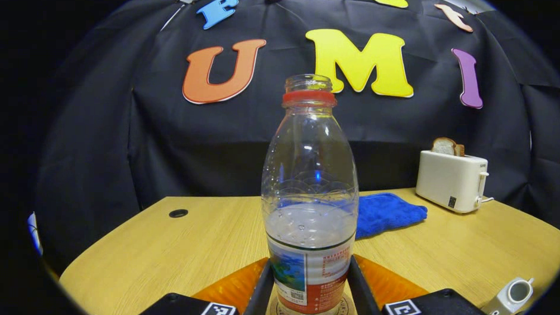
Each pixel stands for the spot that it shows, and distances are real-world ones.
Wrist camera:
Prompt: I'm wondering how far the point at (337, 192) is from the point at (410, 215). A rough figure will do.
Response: 32 centimetres

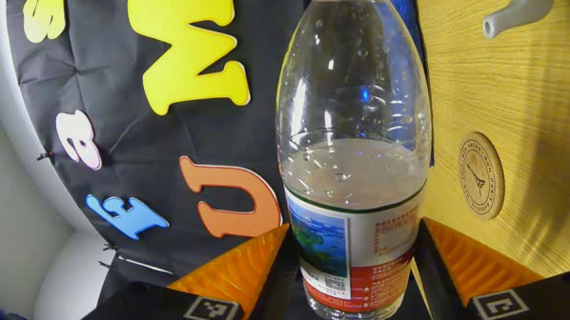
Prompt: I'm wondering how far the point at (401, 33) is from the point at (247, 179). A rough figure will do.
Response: 72 centimetres

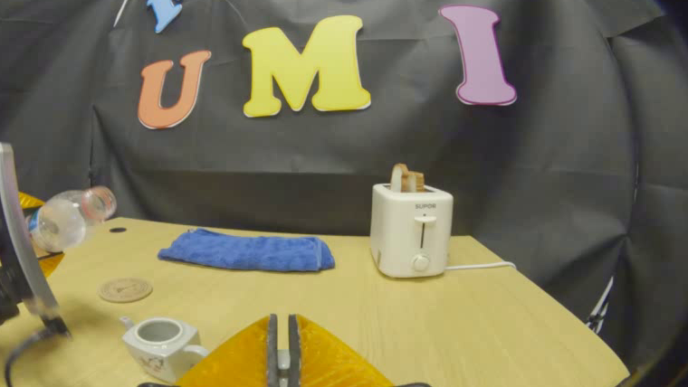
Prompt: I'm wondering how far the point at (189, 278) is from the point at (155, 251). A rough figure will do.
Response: 18 centimetres

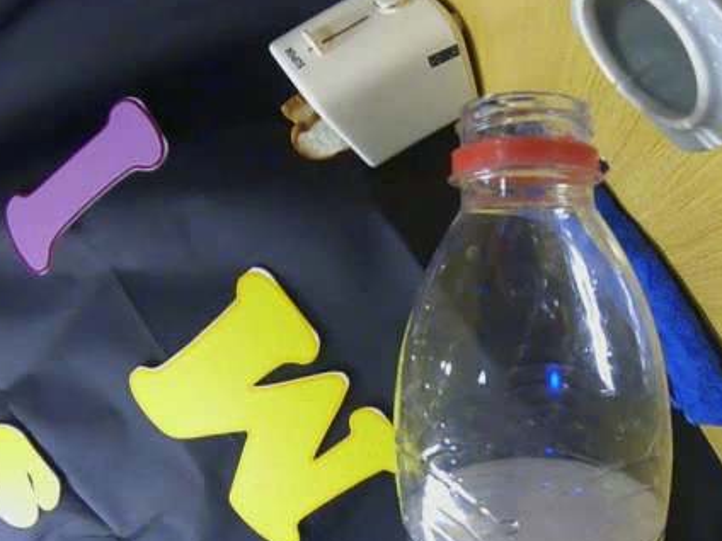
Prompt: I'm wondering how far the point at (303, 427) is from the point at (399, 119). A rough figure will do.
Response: 44 centimetres

